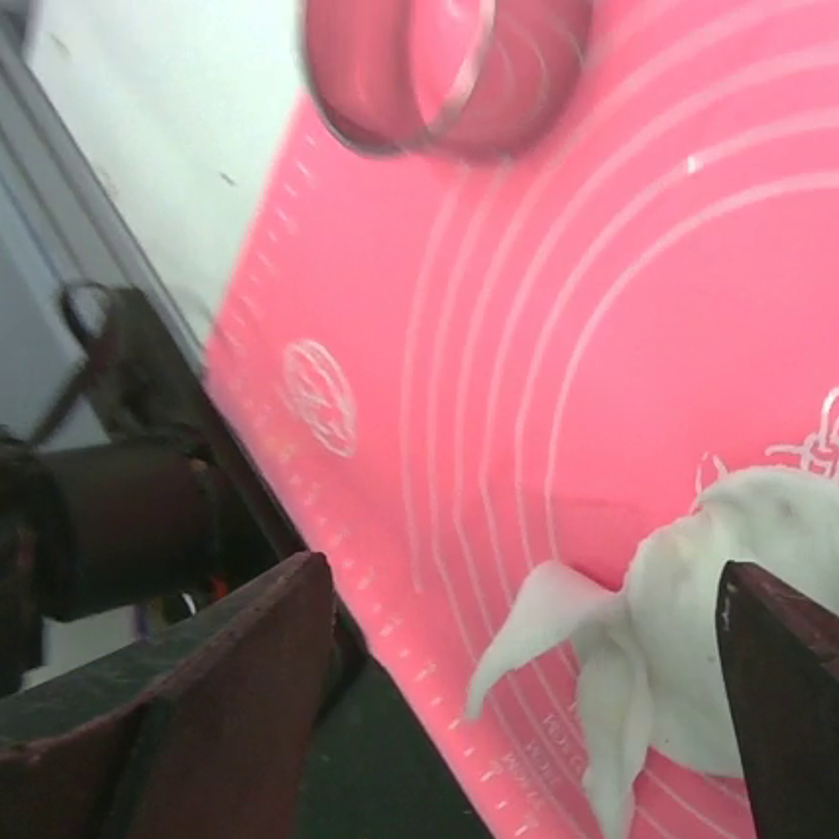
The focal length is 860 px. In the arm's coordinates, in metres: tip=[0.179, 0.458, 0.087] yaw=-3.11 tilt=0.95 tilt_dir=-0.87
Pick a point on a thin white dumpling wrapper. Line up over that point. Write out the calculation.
Thin white dumpling wrapper: at (781, 519)
Where the gripper would land: (705, 512)
Offset right in the image ≈ 0.018 m
Offset up in the image ≈ 0.000 m
Image right, in the arm's axes = (cos(yaw), sin(yaw)) = (cos(-3.11), sin(-3.11)) = (-1.000, -0.032)
Image up, in the arm's axes = (-sin(yaw), cos(yaw)) = (0.032, -1.000)
Move = offset right * image right + offset up * image up = 0.018 * (-1.000, -0.032) + 0.000 * (0.032, -1.000) = (-0.018, -0.001) m
New position = tip + move = (0.179, 0.458) + (-0.018, -0.001) = (0.161, 0.457) m
Distance to move = sqrt((-0.018)^2 + (-0.001)^2) = 0.018 m
Lined up to begin with (within 0.02 m)? 0.018 < 0.02, so yes
